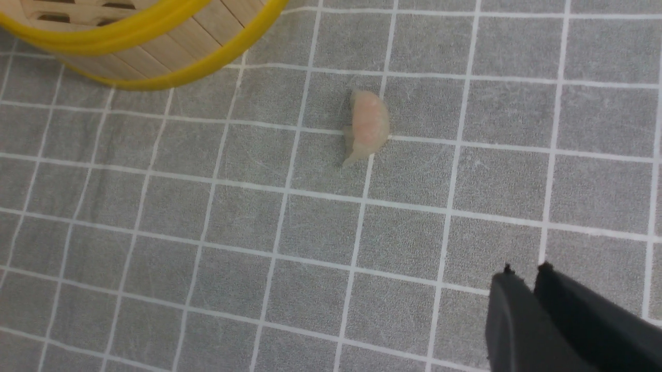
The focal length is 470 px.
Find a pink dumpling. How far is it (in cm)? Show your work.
Pixel: (366, 127)
Endpoints: (366, 158), (368, 91)
Size in pixels = √((368 − 366)² + (158 − 91)²) = 67 px
Real size ≈ 3.9 cm
Depth = focal length × real size / size in pixels = 470 × 3.9 / 67 = 27.4 cm
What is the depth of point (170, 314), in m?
0.286
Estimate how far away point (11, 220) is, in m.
0.331
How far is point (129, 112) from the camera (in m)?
0.325
